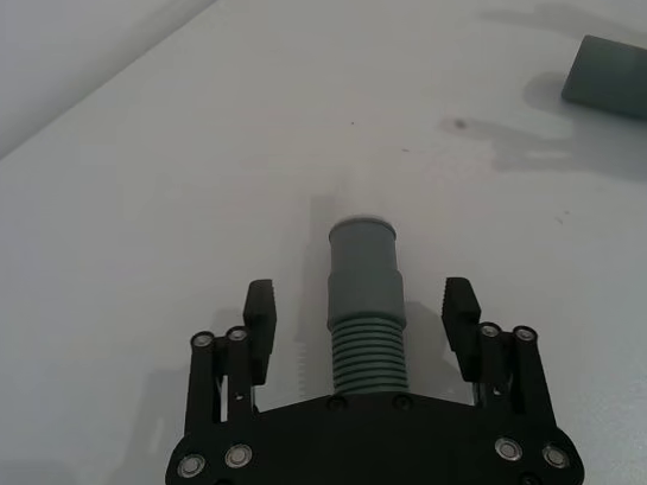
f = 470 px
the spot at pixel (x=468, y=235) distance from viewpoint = 17.9 centimetres
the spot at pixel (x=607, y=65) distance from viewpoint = 20.8 centimetres
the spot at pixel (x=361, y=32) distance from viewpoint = 24.9 centimetres
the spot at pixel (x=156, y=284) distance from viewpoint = 18.3 centimetres
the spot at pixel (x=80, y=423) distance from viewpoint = 15.6 centimetres
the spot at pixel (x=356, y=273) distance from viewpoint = 14.9 centimetres
